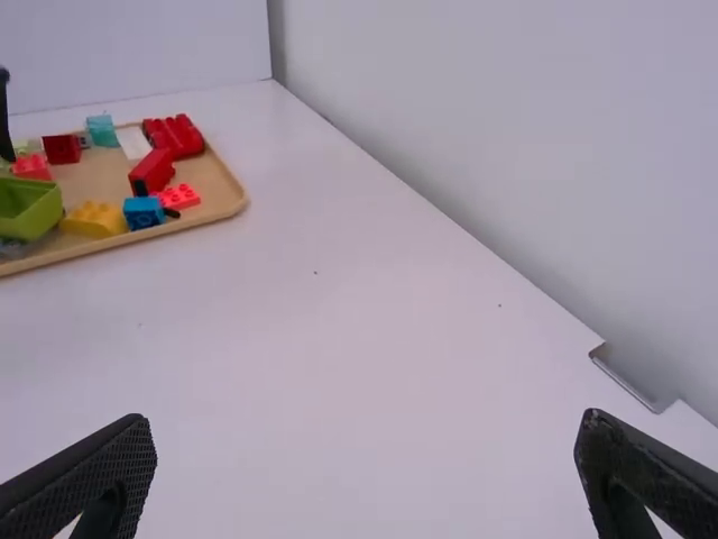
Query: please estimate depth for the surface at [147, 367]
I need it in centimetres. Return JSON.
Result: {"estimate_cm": 33.0}
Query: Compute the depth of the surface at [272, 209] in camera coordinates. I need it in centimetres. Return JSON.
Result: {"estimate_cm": 49.8}
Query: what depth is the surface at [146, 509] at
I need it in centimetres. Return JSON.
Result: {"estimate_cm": 25.7}
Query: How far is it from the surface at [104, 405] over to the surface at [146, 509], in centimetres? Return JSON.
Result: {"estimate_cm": 8.5}
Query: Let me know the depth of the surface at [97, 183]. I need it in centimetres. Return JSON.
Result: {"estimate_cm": 50.9}
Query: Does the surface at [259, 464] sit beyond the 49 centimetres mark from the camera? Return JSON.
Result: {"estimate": false}
